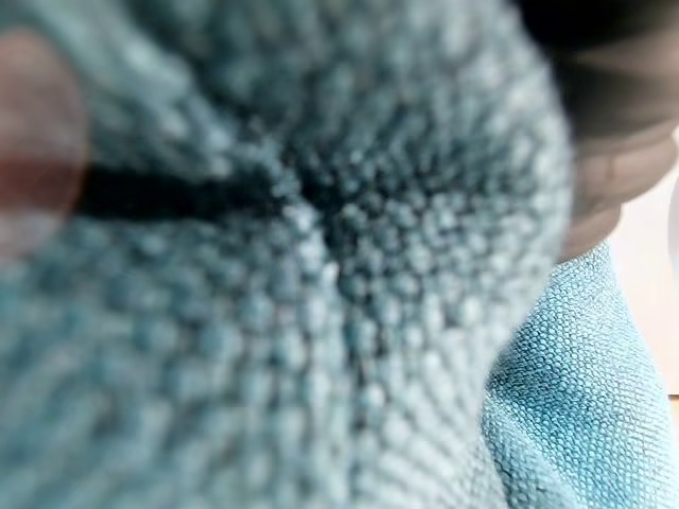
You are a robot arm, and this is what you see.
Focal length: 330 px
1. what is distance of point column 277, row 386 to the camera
Maybe 61 millimetres.
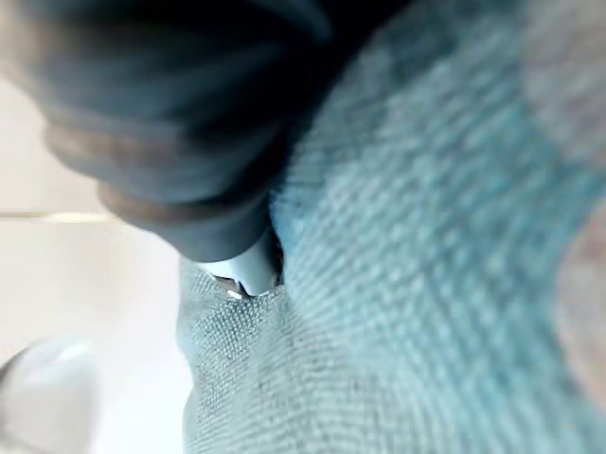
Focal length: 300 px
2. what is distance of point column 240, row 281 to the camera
Maybe 95 millimetres.
